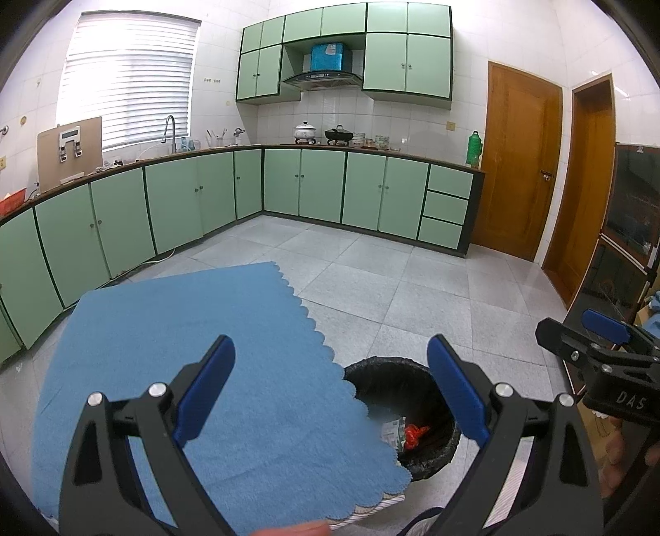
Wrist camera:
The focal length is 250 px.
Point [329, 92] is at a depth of 7.8 ft.
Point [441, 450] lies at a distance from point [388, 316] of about 3.0 ft.
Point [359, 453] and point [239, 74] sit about 11.3 ft from each other.
